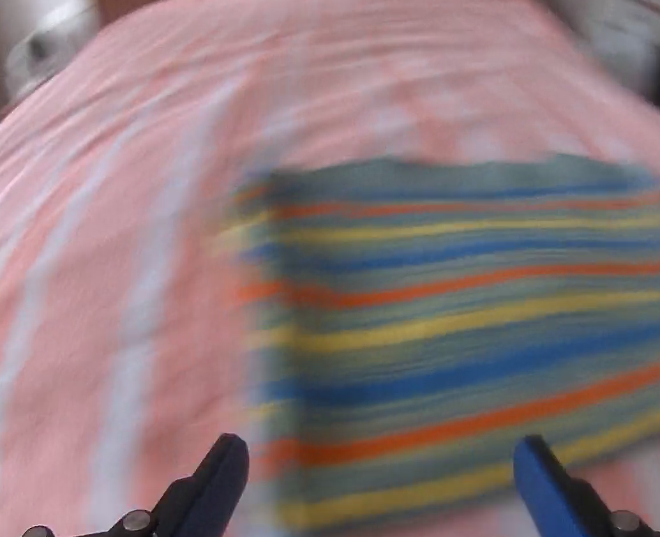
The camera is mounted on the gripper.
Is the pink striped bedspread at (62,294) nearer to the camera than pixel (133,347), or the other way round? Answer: Pixel (133,347)
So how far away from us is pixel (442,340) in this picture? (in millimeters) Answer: 202 millimeters
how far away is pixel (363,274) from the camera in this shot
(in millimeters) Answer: 240 millimeters
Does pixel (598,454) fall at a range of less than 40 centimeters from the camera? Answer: Yes
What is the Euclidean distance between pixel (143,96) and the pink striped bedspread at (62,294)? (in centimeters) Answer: 41.8 centimeters
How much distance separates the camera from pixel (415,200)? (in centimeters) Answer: 29.2 centimeters
